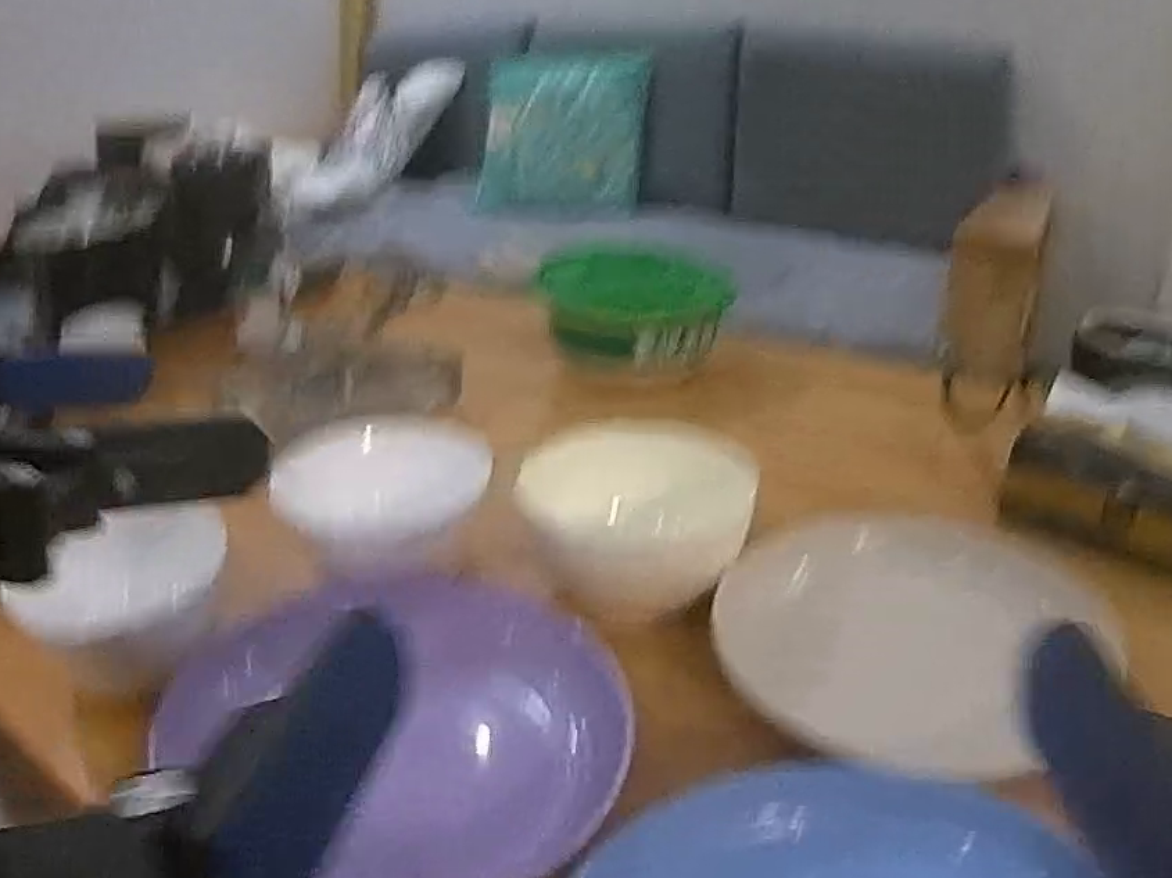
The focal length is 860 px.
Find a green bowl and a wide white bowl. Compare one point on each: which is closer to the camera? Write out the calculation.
Green bowl: pixel (642, 315), depth: about 68.4 cm
Wide white bowl: pixel (612, 540), depth: about 38.2 cm
Comparison: 38.2 < 68.4
Closer: wide white bowl
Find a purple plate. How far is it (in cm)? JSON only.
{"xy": [497, 778], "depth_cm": 31.1}
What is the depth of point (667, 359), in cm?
71.7
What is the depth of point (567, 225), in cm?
182.3
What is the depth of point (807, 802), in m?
0.286
